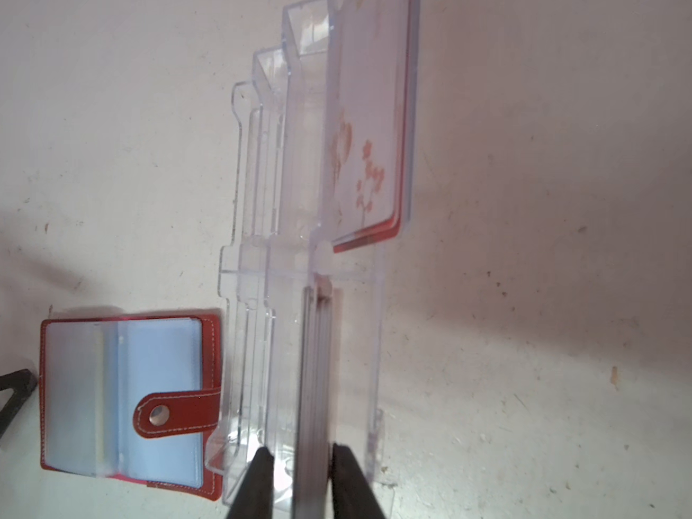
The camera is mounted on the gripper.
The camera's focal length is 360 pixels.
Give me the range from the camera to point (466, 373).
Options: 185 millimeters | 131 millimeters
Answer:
185 millimeters
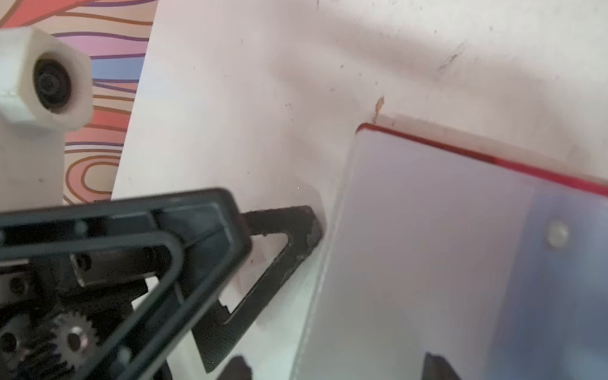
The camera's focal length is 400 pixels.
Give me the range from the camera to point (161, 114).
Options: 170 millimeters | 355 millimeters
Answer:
355 millimeters
